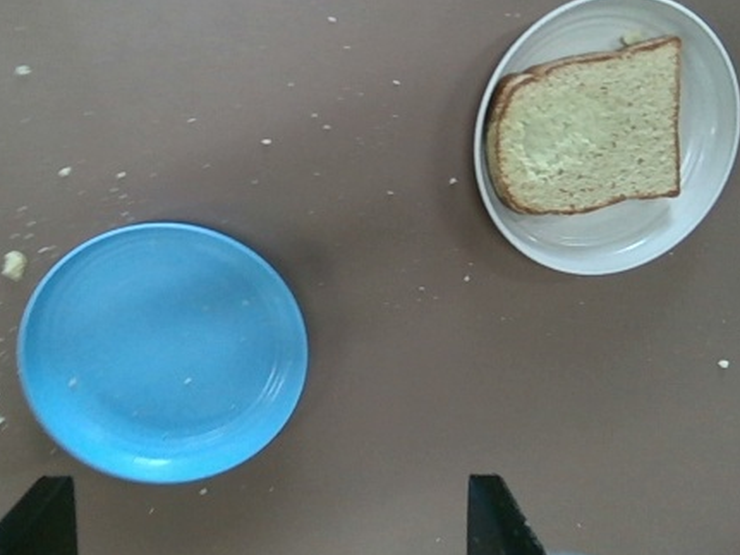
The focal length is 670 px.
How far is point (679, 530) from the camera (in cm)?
58.8
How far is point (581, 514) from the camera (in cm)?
57.0
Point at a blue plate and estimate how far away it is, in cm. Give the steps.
Pixel: (163, 337)
Opposite edges: (19, 353), (306, 353)
Size in the image = 306 - 19 = 287 px
True size ≈ 19.6 cm
Depth = focal length × true size / size in the image = 670 × 19.6 / 287 = 45.8 cm
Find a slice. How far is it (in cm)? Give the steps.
Pixel: (582, 140)
Opposite edges: (487, 149), (676, 115)
Size in the image = √((676 - 487)² + (149 - 115)²) = 192 px
True size ≈ 13.9 cm
Depth = focal length × true size / size in the image = 670 × 13.9 / 192 = 48.5 cm
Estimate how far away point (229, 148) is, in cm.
45.4
